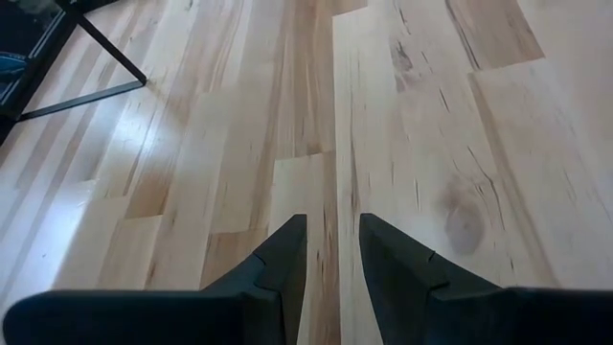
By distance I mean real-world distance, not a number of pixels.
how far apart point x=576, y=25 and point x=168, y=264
Around 30.2 centimeters.

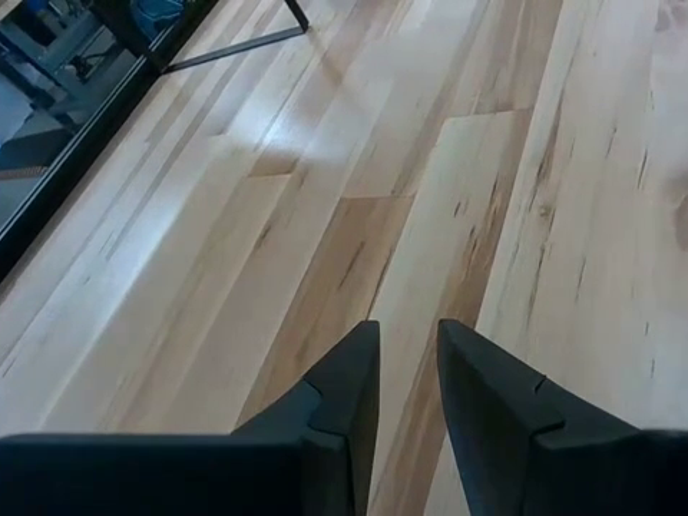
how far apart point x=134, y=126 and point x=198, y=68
Around 8.4 centimeters.

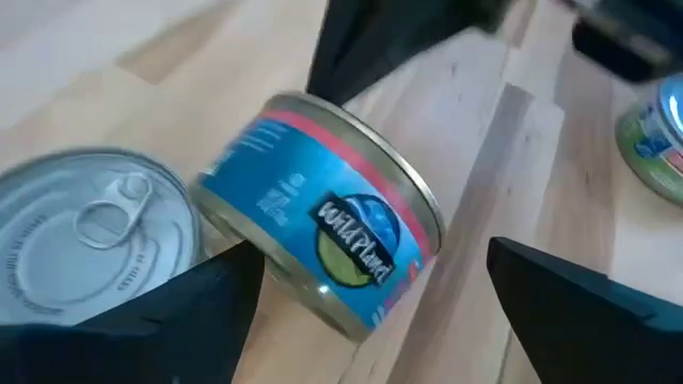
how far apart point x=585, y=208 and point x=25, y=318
Around 26.2 centimeters.

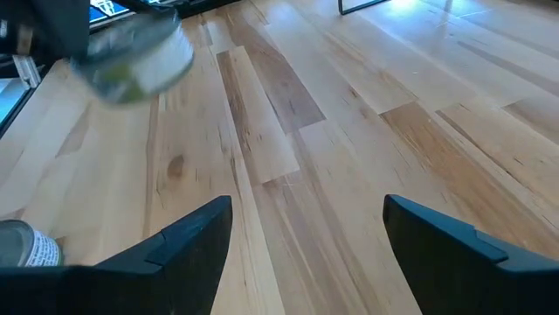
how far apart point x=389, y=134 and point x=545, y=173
Around 10.7 centimeters.

